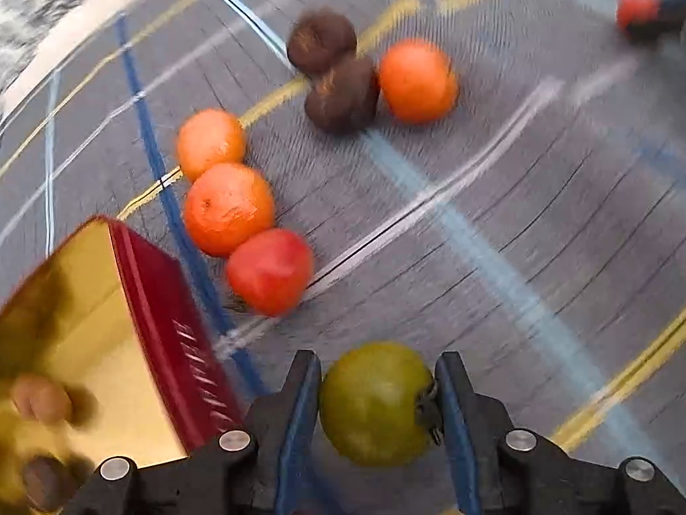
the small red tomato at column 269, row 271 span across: 1.1 inches.
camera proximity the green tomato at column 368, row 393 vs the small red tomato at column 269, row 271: The green tomato.
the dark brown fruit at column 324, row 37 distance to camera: 7.8 inches.
